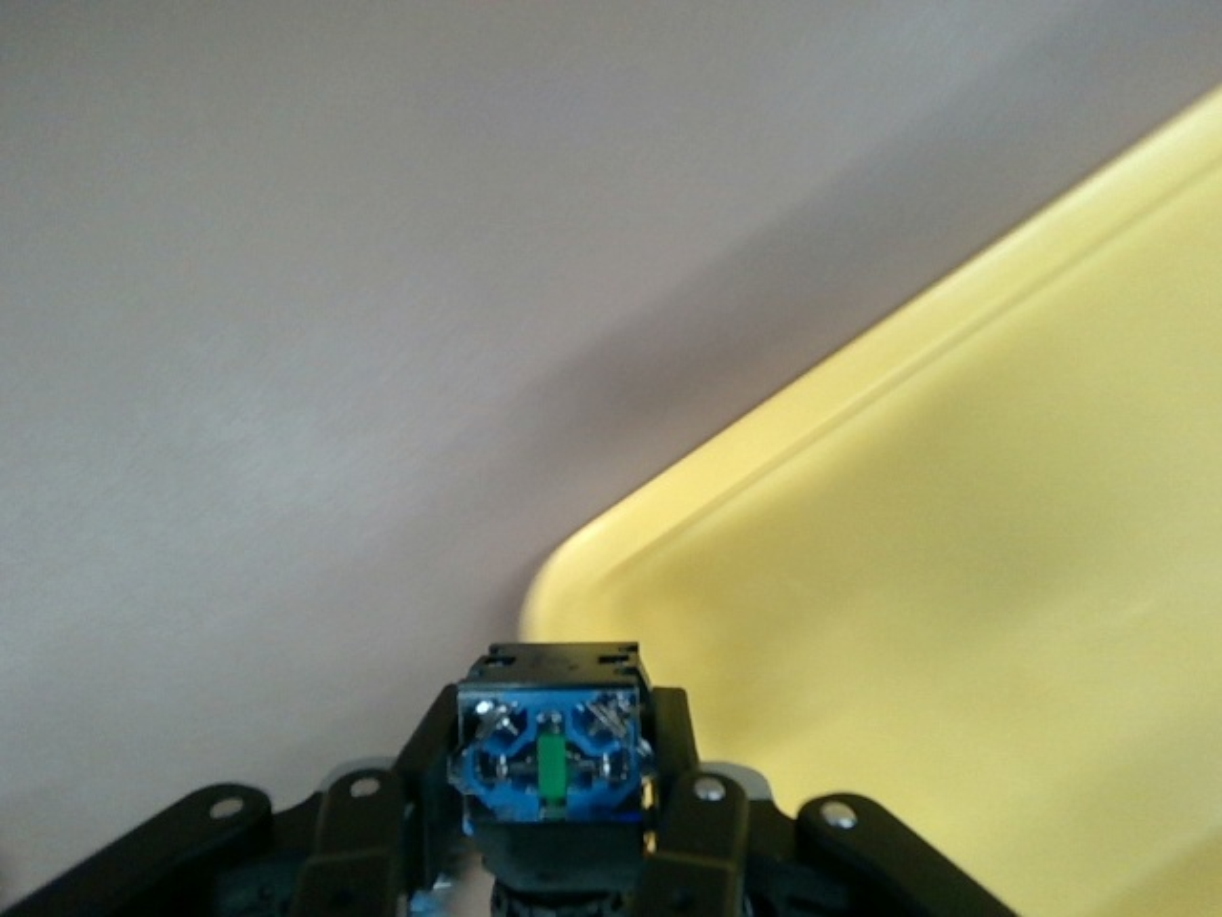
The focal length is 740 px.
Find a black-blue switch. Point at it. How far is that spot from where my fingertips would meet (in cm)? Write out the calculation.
Where the fingertips would meet: at (567, 730), depth ≈ 16.4 cm
Black-blue switch: at (550, 755), depth ≈ 12.3 cm
Ahead = object depth − fingertip depth = 12.3 − 16.4 = -4.1 cm
Right of the fingertips ≈ 0.0 cm
Down from the fingertips ≈ -1.1 cm
Total distance = √(ahead² + right² + down²) = √((-4.1)² + 0.0² + (-1.1)²) = 4.2 cm
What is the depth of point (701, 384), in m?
0.23
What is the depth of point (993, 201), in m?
0.23
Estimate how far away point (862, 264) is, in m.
0.23
